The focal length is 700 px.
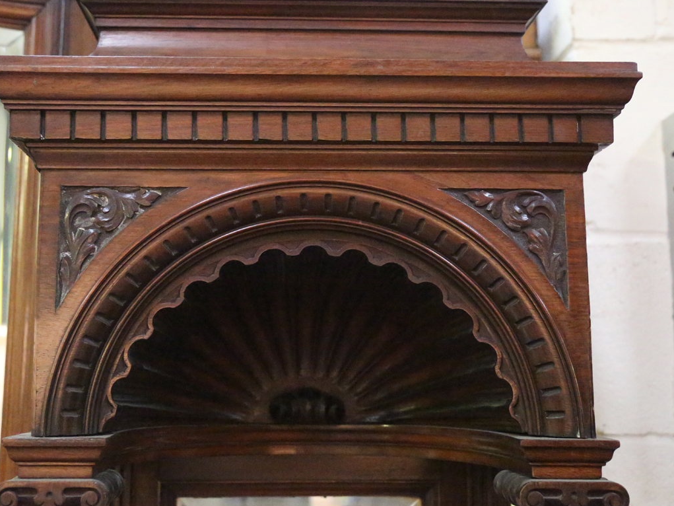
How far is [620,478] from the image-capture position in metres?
0.90

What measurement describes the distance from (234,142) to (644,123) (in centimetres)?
59

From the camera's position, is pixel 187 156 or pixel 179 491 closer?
pixel 187 156

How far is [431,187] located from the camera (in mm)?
695

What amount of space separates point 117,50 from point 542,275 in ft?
1.58

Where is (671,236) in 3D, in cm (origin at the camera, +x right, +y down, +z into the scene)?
(44, -2, 94)

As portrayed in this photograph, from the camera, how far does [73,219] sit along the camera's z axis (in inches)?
26.3

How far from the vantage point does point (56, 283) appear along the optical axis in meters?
0.66

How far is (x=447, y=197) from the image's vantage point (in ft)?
2.28

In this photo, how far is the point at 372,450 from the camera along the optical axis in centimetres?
99

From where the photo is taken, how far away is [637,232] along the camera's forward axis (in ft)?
3.10

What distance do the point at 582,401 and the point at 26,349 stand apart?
0.76 metres

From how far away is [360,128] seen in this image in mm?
676

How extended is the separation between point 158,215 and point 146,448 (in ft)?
1.15

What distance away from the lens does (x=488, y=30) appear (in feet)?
2.45

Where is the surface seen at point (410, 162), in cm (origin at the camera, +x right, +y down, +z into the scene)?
(7, -9, 69)

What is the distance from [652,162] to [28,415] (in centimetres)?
93

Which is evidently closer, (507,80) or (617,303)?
(507,80)

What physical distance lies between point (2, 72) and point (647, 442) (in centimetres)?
86

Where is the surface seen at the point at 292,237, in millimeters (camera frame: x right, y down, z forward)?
(-46, -16, 708)

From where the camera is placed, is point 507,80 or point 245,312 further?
point 245,312
